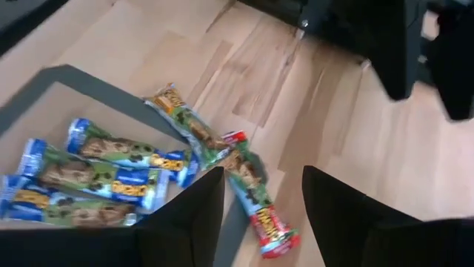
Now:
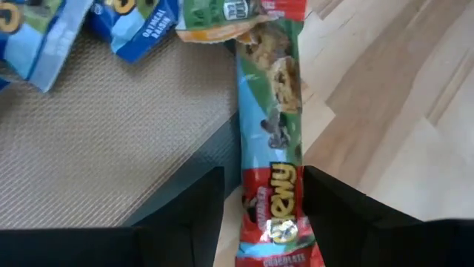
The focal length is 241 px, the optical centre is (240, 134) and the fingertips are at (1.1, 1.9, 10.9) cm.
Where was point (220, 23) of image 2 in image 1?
[219, 161]
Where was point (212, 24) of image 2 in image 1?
[216, 162]
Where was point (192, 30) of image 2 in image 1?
[207, 166]
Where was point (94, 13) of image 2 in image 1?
[170, 175]
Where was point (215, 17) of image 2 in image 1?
[216, 159]
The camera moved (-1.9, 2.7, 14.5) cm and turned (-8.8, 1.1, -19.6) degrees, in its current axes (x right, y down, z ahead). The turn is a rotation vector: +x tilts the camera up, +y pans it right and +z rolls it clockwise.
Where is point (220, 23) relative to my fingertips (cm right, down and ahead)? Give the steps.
In image 1: (219, 161)
Lens distortion: small
Without the rotation = (219, 161) rotated by (8.8, -1.1, 19.6) degrees = (213, 115)
Parallax in y = 115 - 23 = 92 px
Pixels from centre = 115 - 134 = -19 px
Depth = (focal length * move down - pixels from centre * move ahead) / parallax = (241 * 2.7 - (-19) * 14.5) / 92 = (650.7 - (-275.5)) / 92 = 926.2 / 92 = 10.1 cm
Right of the camera = (x - centre x) * depth / focal length = (220 - 240) * 10.1 / 241 = -0.8 cm
Down from the camera = (y - centre y) * depth / focal length = (23 - 134) * 10.1 / 241 = -4.7 cm
From the fingertips = (right, down, depth) - fingertips = (-0.8, -4.7, 10.1) - (1.1, 1.9, 10.9) = (-1.9, -6.6, -0.8) cm
Between the fingers? no
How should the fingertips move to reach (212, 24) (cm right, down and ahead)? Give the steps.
In image 1: (216, 162)
Lens distortion: small
Without the rotation = (216, 162) rotated by (8.8, -1.1, 19.6) degrees = (210, 115)
Parallax in y = 115 - 24 = 91 px
Pixels from centre = 115 - 134 = -19 px
Depth = (focal length * move down - pixels from centre * move ahead) / parallax = (241 * 2.7 - (-19) * 14.5) / 91 = (650.7 - (-275.5)) / 91 = 926.2 / 91 = 10.2 cm
Right of the camera = (x - centre x) * depth / focal length = (212 - 240) * 10.2 / 241 = -1.2 cm
Down from the camera = (y - centre y) * depth / focal length = (24 - 134) * 10.2 / 241 = -4.7 cm
From the fingertips = (right, down, depth) - fingertips = (-1.2, -4.7, 10.2) - (1.1, 1.9, 10.9) = (-2.3, -6.6, -0.7) cm
Between the fingers? no
